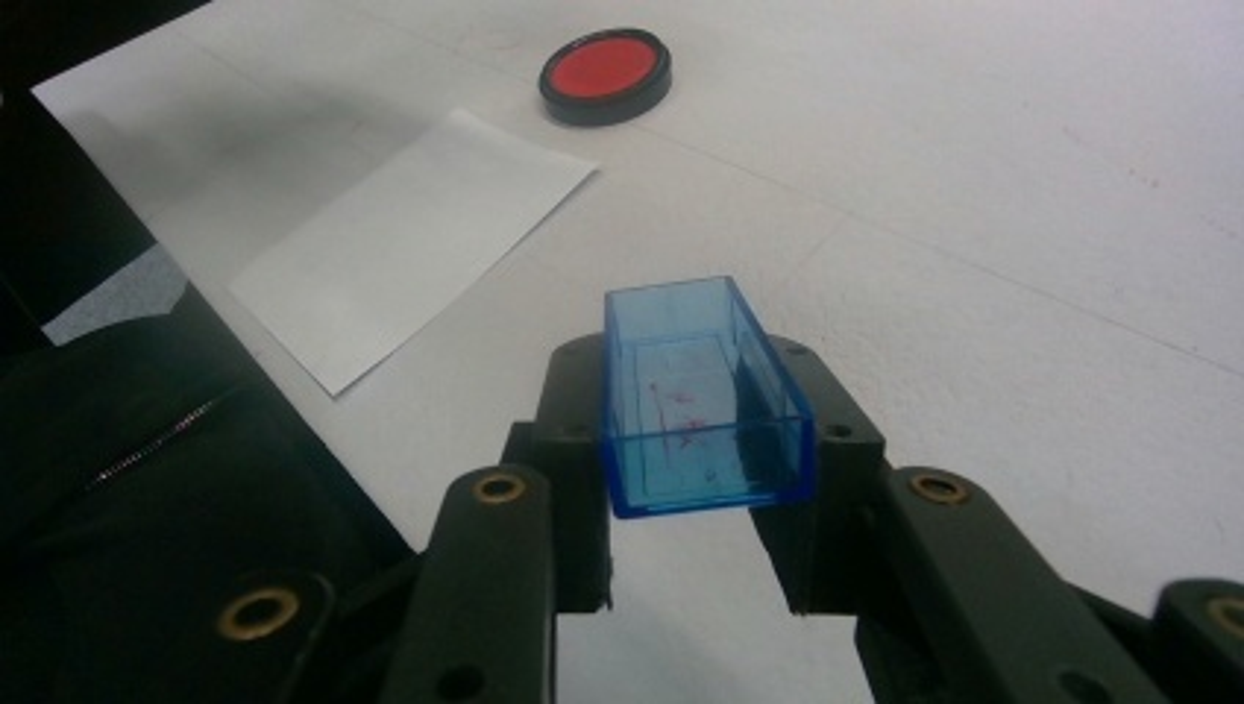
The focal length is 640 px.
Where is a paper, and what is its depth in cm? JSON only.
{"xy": [374, 268], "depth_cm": 28.3}
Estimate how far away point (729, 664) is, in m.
0.166
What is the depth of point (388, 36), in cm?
41.9
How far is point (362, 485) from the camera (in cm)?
22.0
